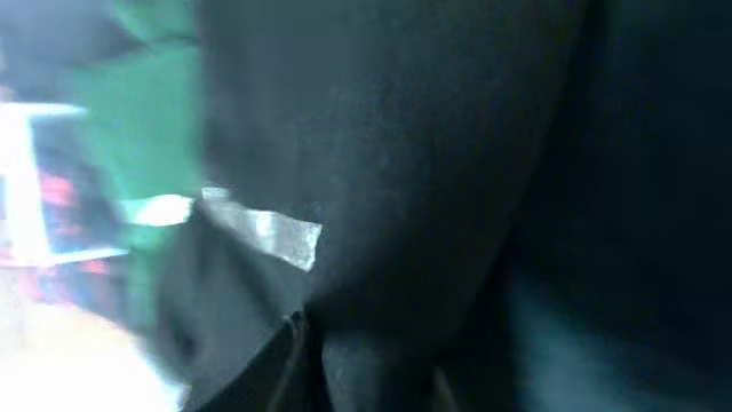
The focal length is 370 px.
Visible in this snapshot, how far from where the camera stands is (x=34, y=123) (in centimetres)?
18.8

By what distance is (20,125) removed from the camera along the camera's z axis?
0.186 m
